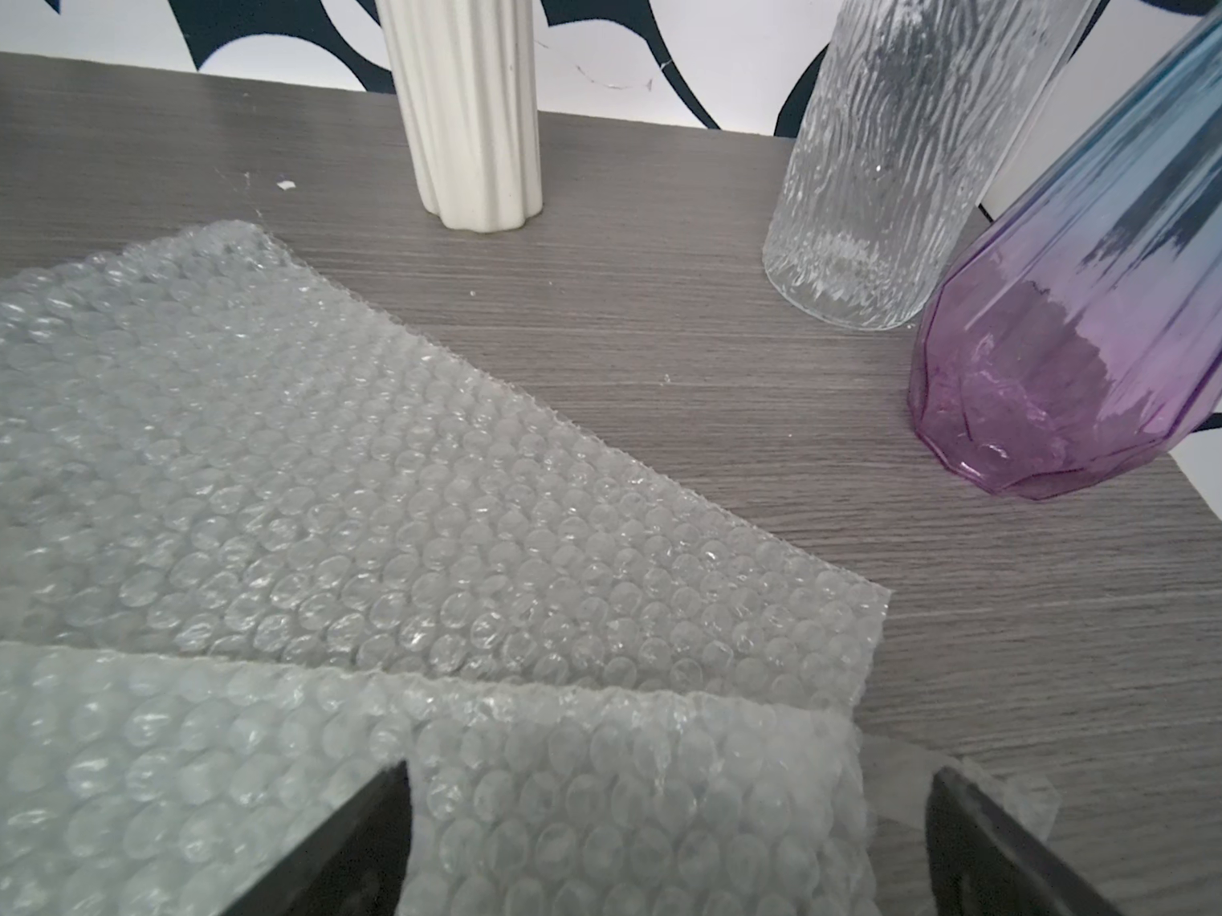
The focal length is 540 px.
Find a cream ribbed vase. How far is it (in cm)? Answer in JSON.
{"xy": [462, 45], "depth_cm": 20.2}
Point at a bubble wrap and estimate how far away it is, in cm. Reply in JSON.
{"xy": [274, 486], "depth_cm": 15.8}
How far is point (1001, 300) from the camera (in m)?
0.173
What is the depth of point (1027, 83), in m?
0.191
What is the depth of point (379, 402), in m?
0.183
